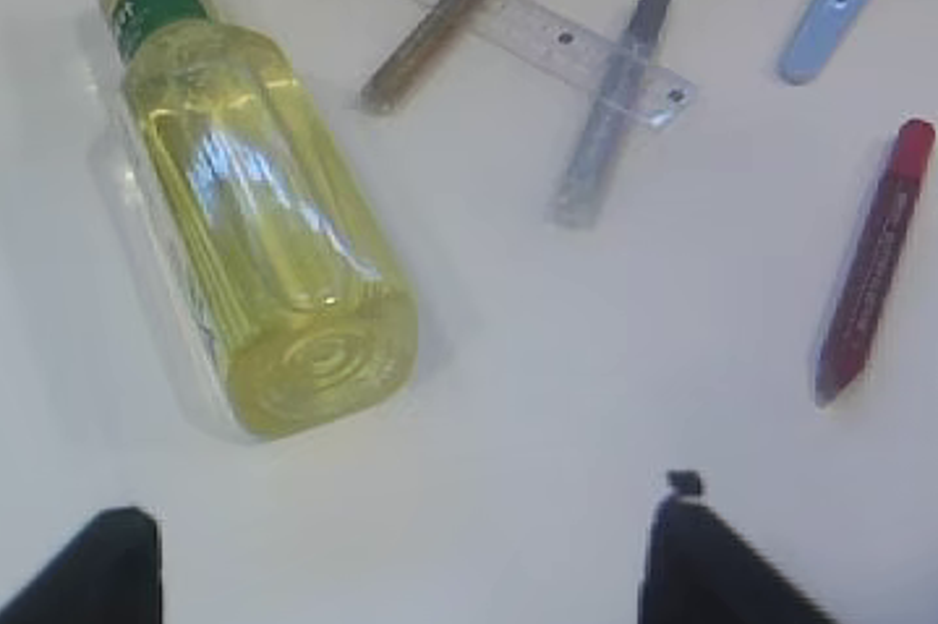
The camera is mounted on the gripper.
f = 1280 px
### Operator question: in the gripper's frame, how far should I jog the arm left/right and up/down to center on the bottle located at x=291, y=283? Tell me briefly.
Shift 2.9 cm left and 6.8 cm down.

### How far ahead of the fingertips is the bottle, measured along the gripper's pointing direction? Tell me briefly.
Roughly 24.1 cm.

